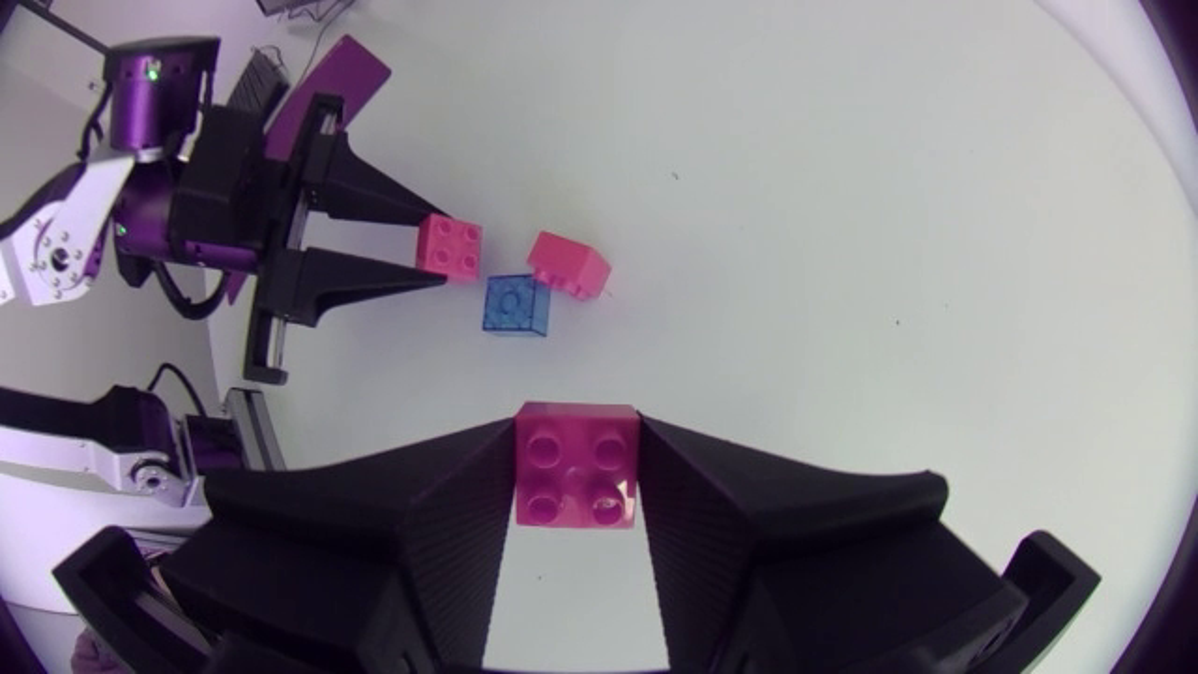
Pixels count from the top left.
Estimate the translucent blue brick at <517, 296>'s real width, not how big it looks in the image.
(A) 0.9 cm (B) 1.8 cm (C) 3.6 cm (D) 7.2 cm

C

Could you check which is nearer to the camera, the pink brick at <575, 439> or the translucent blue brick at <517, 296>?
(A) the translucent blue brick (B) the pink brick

B

